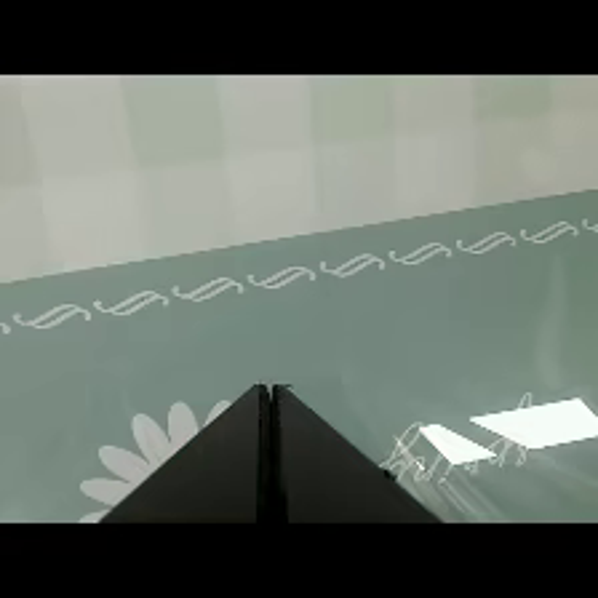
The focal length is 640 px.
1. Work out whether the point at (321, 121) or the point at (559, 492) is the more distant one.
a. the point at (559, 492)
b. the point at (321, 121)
a
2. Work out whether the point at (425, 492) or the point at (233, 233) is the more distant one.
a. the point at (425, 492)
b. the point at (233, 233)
a
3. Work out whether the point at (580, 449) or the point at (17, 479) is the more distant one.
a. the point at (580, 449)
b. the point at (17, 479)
a
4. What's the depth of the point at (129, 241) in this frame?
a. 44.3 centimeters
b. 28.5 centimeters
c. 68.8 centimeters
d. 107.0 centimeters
b
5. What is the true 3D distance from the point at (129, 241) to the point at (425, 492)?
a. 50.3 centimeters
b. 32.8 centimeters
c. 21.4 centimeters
c
